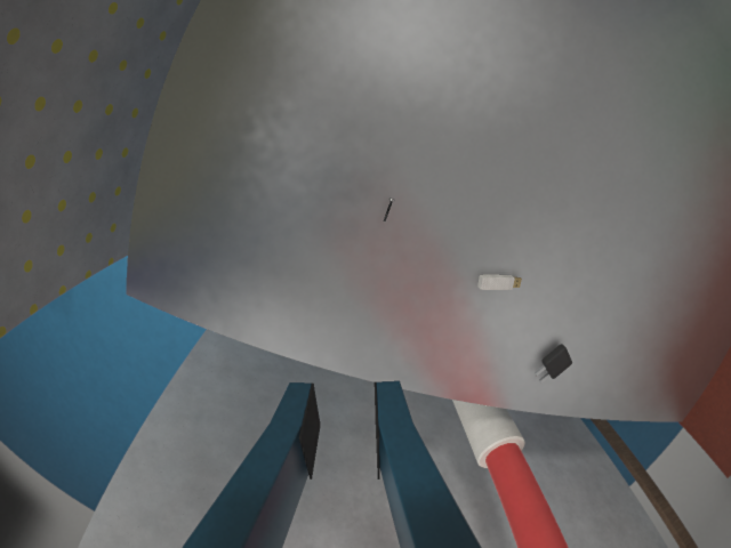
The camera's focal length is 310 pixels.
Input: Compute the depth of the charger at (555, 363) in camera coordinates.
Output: ~0.374m
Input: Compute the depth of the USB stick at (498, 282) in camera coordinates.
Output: ~0.326m
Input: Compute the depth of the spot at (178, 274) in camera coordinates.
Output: ~0.311m
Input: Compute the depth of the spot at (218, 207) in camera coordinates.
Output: ~0.289m
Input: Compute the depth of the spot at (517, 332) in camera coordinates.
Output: ~0.366m
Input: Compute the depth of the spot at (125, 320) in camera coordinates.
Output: ~1.076m
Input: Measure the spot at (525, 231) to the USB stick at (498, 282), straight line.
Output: ~0.067m
